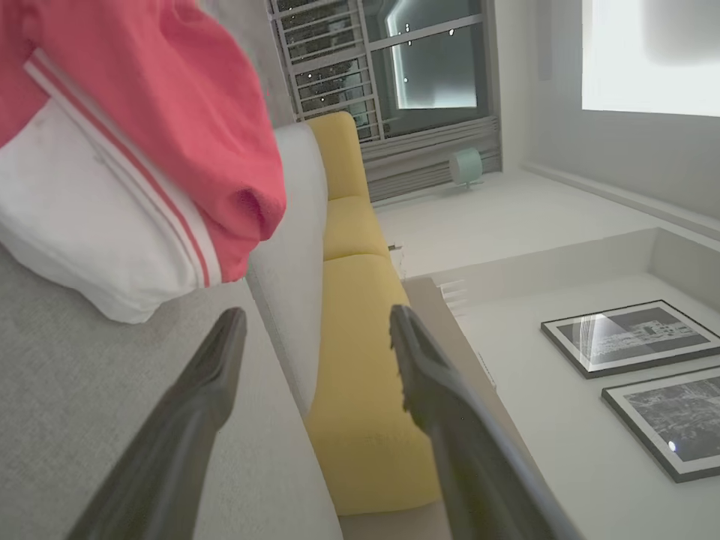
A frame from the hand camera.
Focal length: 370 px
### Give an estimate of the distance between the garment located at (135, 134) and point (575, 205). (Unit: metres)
3.1 m

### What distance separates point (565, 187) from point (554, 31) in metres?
1.3 m

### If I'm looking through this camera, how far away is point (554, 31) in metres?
3.2 m

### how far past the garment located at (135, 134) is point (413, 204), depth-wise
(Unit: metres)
3.5 m

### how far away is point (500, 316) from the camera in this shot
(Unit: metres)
2.2 m

